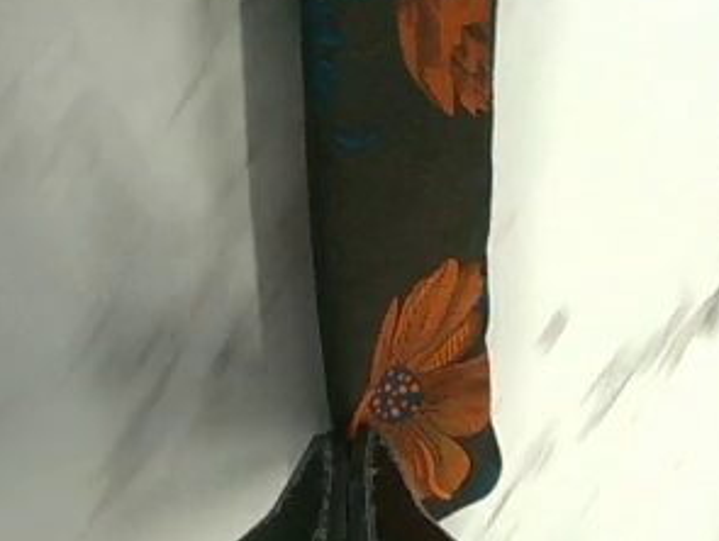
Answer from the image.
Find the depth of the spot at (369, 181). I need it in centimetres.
12.9 centimetres
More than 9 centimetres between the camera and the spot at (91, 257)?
yes
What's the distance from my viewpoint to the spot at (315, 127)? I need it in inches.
4.9 inches
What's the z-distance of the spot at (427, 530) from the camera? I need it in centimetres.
10.0 centimetres
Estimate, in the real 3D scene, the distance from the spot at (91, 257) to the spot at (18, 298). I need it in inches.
0.4 inches
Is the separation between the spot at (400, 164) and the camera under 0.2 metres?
yes
